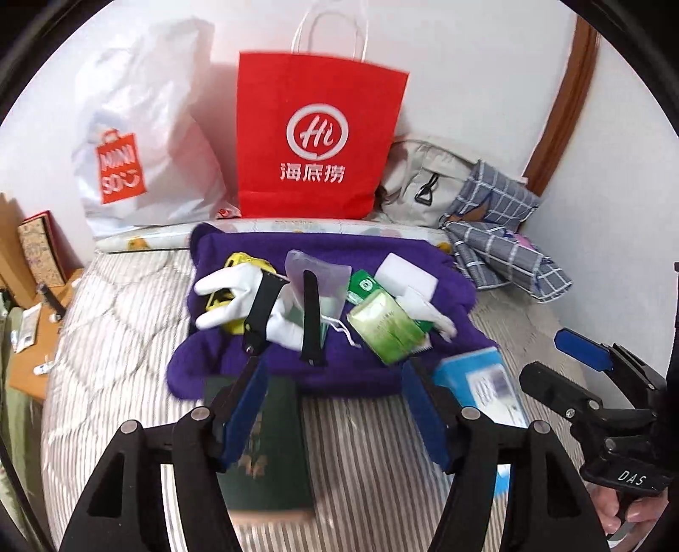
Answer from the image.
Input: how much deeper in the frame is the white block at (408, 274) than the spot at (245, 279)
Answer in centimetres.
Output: 10
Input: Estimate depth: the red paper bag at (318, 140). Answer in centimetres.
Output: 32
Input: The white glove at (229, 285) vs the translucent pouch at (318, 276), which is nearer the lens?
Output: white glove
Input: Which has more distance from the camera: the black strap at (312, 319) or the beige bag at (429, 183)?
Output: beige bag
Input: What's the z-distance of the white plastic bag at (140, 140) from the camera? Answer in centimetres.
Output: 21
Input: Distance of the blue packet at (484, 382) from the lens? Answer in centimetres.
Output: 23
